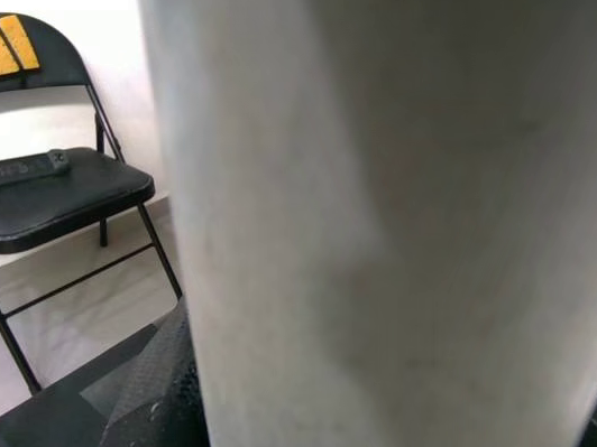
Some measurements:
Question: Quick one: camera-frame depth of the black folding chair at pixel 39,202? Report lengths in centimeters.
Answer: Somewhere near 90.9 centimeters.

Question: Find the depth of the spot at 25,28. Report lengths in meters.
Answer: 1.022 meters or so.

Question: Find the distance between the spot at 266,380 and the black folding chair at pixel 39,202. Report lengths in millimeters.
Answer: Straight line: 997 millimeters.

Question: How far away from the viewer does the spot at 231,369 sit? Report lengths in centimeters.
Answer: Roughly 6.2 centimeters from the viewpoint.

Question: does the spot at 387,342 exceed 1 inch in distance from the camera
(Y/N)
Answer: Y.

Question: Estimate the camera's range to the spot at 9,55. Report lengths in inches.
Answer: The spot at 9,55 sits about 39.7 inches away.

